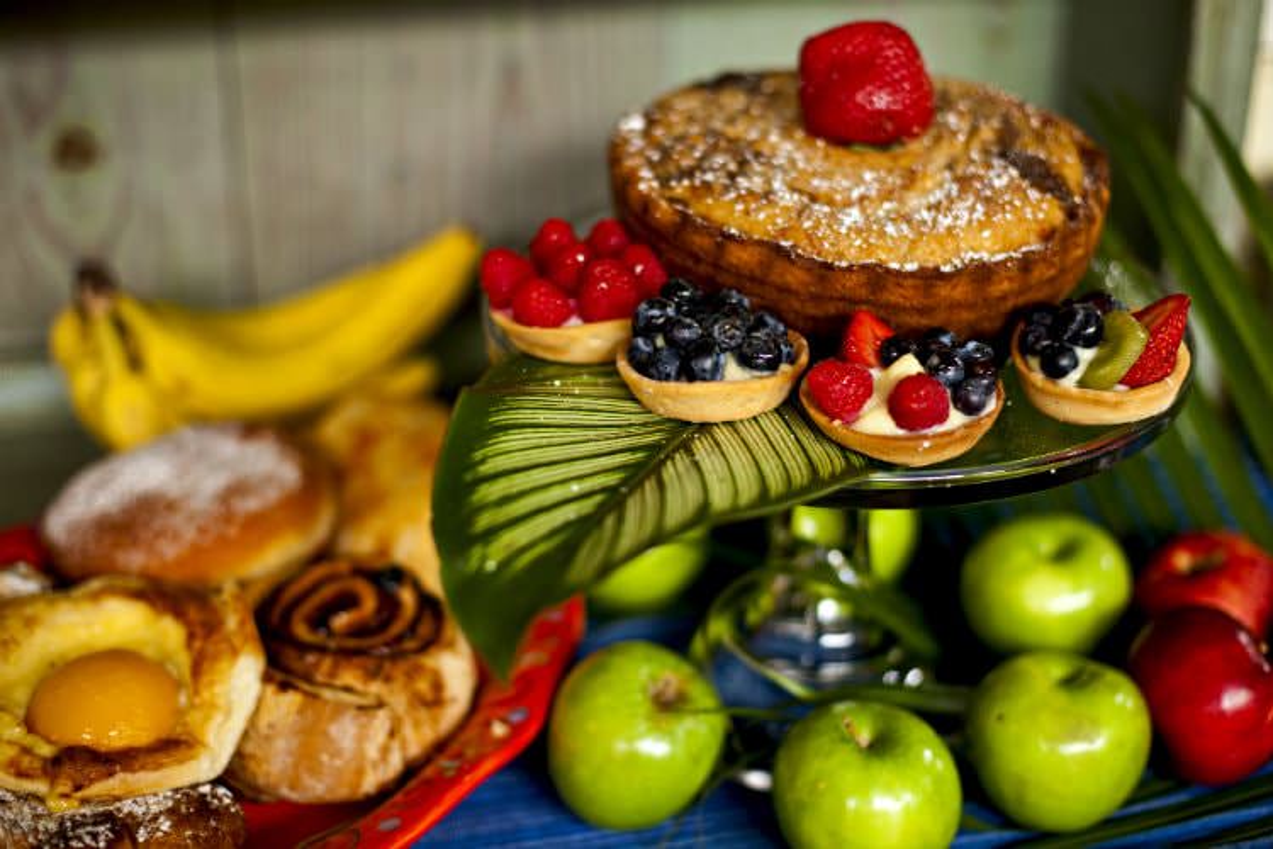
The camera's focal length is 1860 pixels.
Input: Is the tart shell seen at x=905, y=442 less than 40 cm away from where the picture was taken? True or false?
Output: false
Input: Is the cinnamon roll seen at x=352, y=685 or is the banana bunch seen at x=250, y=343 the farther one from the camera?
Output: banana bunch
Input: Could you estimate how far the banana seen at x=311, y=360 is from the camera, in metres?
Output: 0.909
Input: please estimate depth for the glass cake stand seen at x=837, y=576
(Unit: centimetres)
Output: 77.0
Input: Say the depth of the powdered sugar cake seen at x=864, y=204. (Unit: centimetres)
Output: 67.7
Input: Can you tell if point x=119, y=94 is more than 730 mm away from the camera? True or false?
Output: true
